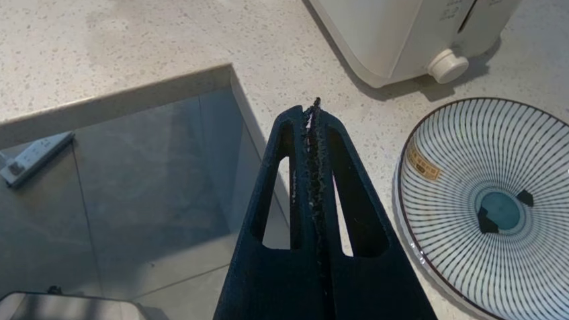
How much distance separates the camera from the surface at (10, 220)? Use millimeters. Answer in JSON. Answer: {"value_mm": 1103}
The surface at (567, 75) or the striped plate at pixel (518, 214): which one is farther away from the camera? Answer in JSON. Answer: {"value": "surface at (567, 75)"}
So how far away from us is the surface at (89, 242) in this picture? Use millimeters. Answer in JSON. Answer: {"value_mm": 1108}
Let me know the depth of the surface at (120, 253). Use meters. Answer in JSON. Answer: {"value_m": 1.111}
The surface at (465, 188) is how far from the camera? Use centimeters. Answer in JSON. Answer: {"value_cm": 37.8}
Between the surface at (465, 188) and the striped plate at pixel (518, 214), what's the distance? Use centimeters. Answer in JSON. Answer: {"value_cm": 5.2}
